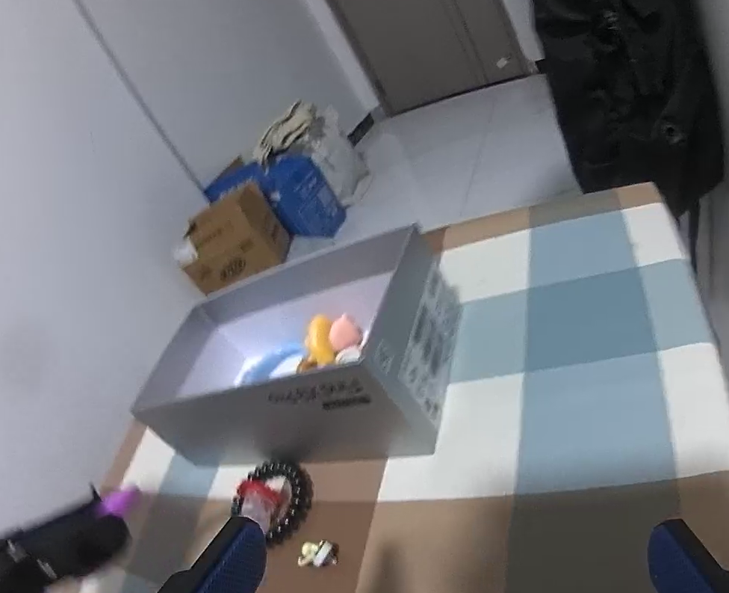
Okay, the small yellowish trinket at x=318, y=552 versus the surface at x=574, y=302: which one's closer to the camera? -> the small yellowish trinket at x=318, y=552
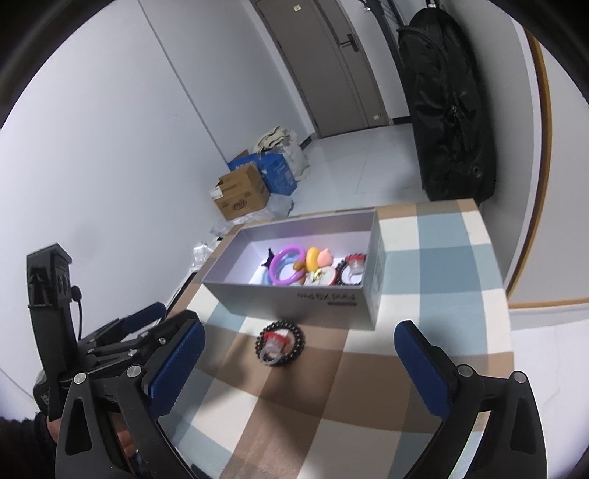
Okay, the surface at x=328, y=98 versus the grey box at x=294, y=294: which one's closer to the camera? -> the grey box at x=294, y=294
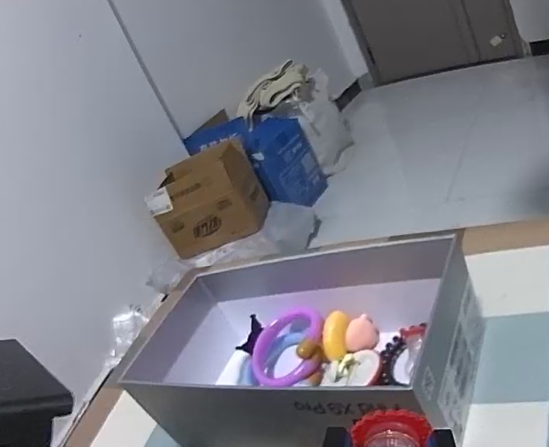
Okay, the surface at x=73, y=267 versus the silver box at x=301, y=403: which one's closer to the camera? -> the silver box at x=301, y=403
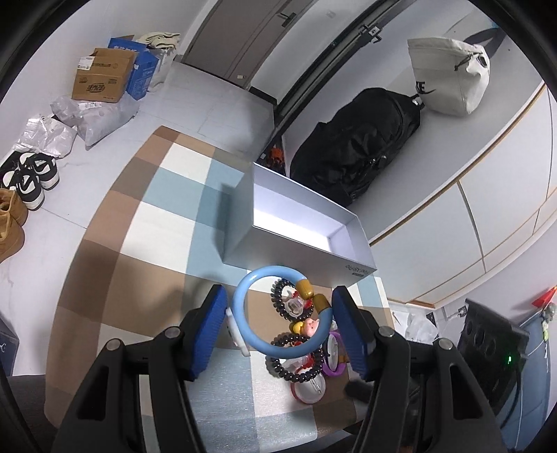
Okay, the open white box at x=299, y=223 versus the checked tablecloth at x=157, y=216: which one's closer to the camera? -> the checked tablecloth
